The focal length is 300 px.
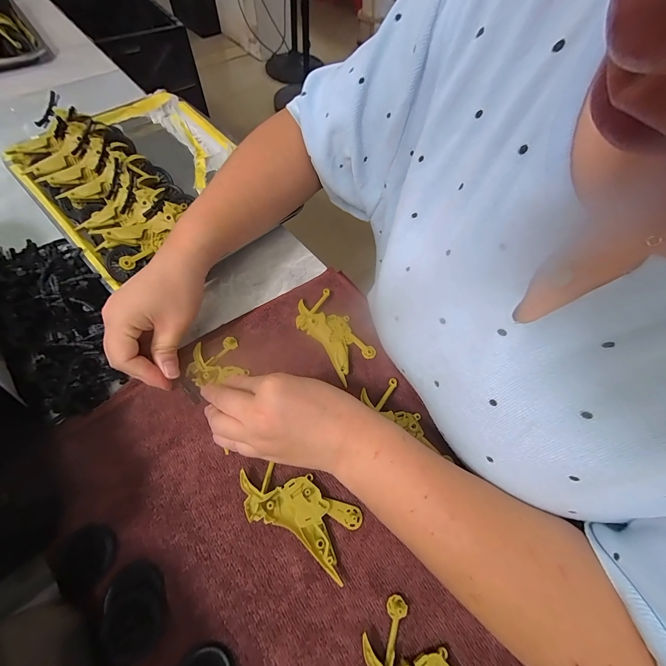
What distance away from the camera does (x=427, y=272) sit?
23.3cm

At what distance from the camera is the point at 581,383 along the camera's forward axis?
0.521 ft

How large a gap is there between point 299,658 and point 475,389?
0.718ft

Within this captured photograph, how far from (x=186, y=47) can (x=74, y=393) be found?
49.14 inches

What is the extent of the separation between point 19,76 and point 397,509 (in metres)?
0.869

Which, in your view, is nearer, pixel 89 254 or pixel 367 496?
pixel 367 496

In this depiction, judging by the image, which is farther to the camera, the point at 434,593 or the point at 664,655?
the point at 434,593

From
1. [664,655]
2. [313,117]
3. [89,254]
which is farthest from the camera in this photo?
[89,254]

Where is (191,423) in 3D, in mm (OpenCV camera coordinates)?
(-127, 81, 266)

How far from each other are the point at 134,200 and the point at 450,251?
356mm

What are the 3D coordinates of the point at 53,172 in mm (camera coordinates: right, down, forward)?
(-335, -192, 356)

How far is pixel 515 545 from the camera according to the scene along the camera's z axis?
0.182 metres

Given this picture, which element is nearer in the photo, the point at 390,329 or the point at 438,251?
the point at 438,251

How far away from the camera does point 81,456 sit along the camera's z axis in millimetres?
243

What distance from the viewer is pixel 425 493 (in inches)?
7.77

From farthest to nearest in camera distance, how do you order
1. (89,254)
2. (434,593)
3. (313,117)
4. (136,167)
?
1. (136,167)
2. (89,254)
3. (313,117)
4. (434,593)

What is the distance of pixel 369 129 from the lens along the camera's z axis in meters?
0.266

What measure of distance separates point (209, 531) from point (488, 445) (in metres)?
0.220

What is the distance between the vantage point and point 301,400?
216 millimetres

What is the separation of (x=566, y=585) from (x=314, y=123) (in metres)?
0.398

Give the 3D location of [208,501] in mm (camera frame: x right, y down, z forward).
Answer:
(-101, 138, 242)

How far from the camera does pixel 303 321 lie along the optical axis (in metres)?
0.316

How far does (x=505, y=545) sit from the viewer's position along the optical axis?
18.2 cm
